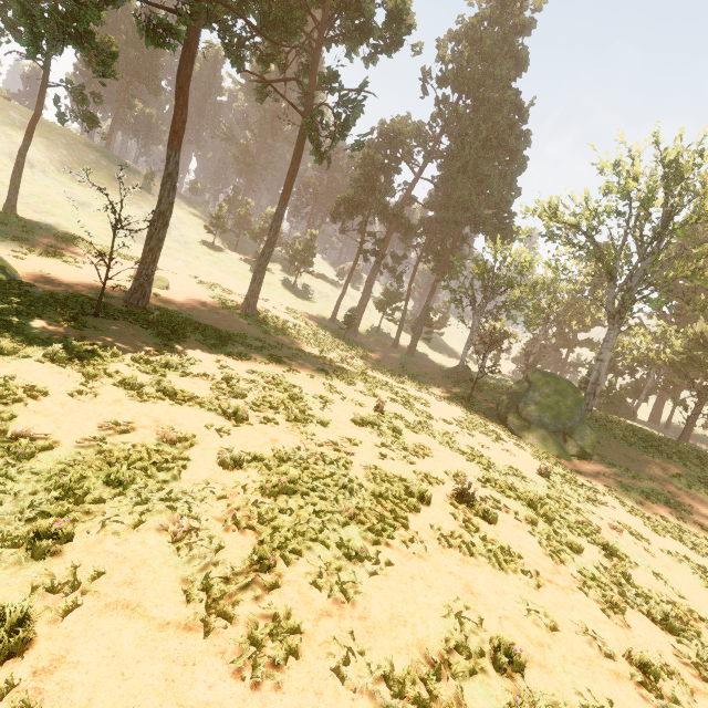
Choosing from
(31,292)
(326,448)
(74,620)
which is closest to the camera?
(74,620)

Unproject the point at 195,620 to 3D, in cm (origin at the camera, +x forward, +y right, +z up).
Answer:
(464, -208, -348)

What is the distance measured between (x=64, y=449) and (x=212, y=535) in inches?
138

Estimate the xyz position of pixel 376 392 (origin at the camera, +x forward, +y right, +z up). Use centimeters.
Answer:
(2053, 132, -221)

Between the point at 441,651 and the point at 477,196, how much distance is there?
39588 mm

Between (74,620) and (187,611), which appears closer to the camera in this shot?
(74,620)

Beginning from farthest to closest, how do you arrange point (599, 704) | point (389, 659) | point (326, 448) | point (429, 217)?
point (429, 217), point (326, 448), point (599, 704), point (389, 659)

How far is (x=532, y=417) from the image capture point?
2480cm

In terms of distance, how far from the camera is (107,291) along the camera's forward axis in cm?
2134

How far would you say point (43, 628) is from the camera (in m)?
4.01

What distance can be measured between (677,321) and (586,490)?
42600 millimetres

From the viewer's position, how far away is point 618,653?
712 cm

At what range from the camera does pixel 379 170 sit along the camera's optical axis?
133 ft

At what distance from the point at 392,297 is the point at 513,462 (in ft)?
114

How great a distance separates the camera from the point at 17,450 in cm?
615

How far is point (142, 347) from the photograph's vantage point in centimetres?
1375

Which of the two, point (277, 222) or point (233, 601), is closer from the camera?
point (233, 601)

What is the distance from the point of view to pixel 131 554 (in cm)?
525

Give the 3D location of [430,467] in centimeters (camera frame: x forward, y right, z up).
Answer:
(1258, 273, -403)

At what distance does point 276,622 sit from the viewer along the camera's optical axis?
4996mm

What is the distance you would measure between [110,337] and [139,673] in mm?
12565

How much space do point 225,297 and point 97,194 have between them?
99.3 feet

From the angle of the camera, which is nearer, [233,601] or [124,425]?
[233,601]
